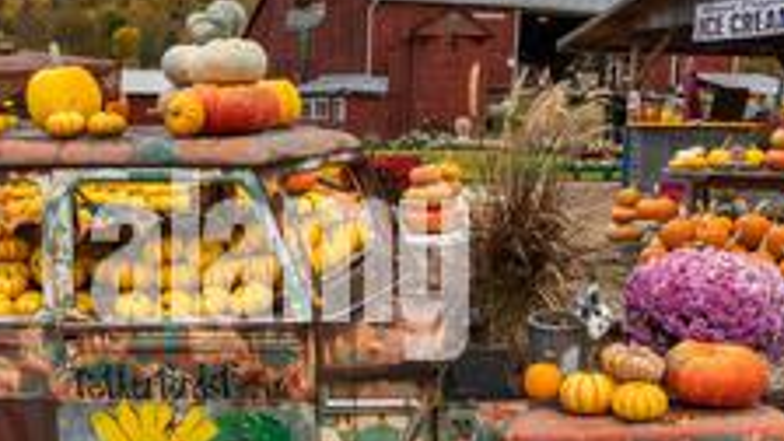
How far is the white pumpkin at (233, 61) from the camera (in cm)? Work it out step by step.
Edge pixels: (189, 63), (268, 61)
Real size ≈ 32.2 cm
Apparent size = √((268 − 189)² + (63 − 61)²) = 79 px
Focal length ≈ 1080 px
Depth = focal length × real size ÷ apparent size = 1080 × 32.2 ÷ 79 = 440.2 cm
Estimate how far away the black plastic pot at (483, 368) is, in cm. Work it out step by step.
Edge pixels: (446, 372), (521, 372)
Real size ≈ 31.6 cm
Apparent size = 521 − 446 = 75 px
Depth = focal length × real size ÷ apparent size = 1080 × 31.6 ÷ 75 = 455.0 cm
